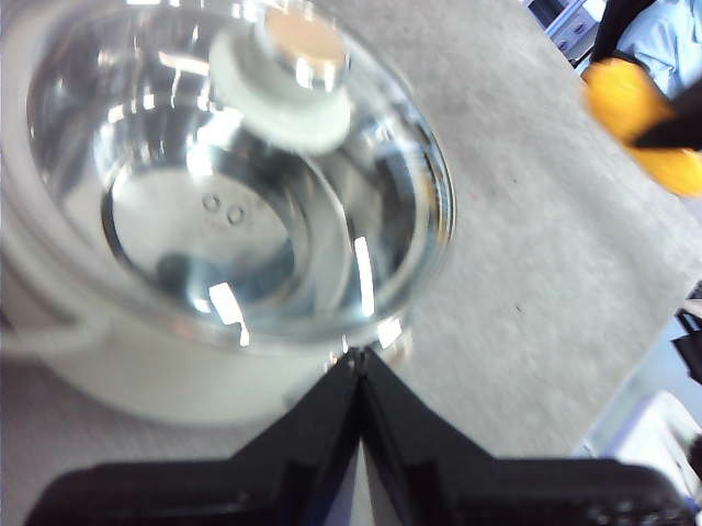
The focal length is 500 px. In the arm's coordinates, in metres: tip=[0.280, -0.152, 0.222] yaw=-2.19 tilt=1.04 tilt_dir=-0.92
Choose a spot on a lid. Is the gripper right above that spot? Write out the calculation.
Lid: at (236, 164)
Where the gripper would land: (197, 500)
Error right in the image ≈ -0.020 m (measured parallel to the ground, though from here the point appears right of the landing spot)
Error up in the image ≈ 0.219 m
Image right, in the arm's axes = (cos(yaw), sin(yaw)) = (cos(-2.19), sin(-2.19)) = (-0.580, -0.814)
Image up, in the arm's axes = (-sin(yaw), cos(yaw)) = (0.814, -0.580)
Move = error right * image right + error up * image up = -0.020 * (-0.580, -0.814) + 0.219 * (0.814, -0.580) = (0.190, -0.111) m
Goal = tip + move = (0.280, -0.152) + (0.190, -0.111) = (0.470, -0.263) m
Length of the move = sqrt(0.190^2 + (-0.111)^2) = 0.220 m
Lined up (within 0.02 m)? 0.220 >= 0.02, so no
